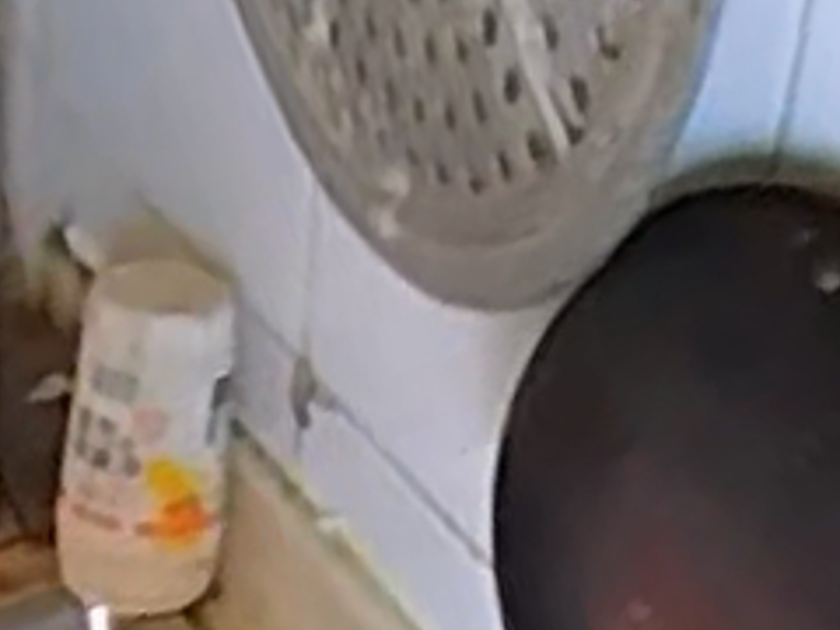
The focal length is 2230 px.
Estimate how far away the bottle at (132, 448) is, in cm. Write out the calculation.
Edges: (149, 225), (116, 622)
Real span: about 14.2 cm
Span in the image = sqrt((149 - 116)^2 + (622 - 225)^2) = 398 px
Depth = focal length * real span / span in the image = 2230 * 14.2 / 398 = 79.6 cm
